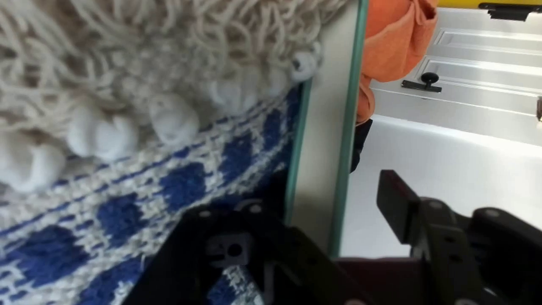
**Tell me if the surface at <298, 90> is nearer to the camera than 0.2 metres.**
yes

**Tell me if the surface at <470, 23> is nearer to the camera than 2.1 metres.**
yes

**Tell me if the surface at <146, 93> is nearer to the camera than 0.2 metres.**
yes

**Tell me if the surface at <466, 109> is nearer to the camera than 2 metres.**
yes

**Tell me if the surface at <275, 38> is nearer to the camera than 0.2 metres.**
yes

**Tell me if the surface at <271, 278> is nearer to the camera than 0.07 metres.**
no

